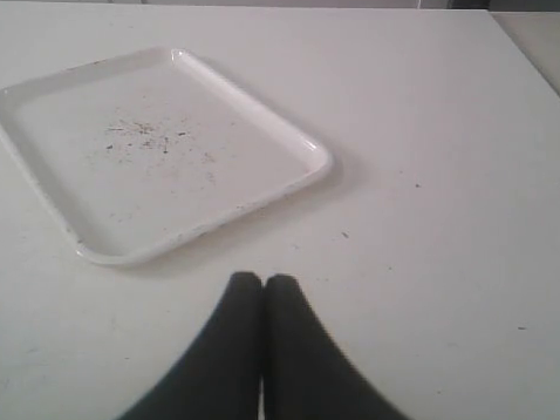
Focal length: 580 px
Of the spot at 238,307 and the spot at 244,128, which has the smaller depth?
the spot at 238,307

What's the distance from my viewpoint to the spot at 355,227?
approximately 38.2 centimeters

Tell me how far it is between the spot at 238,307 and the spot at 72,315.
approximately 24.7 centimeters

how far apart the spot at 244,128 and the spot at 275,238
approximately 13.2 centimeters

Between the spot at 355,227 and the spot at 305,373, what's the distance?
approximately 30.4 centimeters

Estimate the extra distance from the camera to the spot at 275,238 compared with the spot at 305,373.
approximately 28.9 centimeters

Please report how much more distance separates the camera from the spot at 45,115 than from the spot at 72,315.
approximately 15.7 centimeters

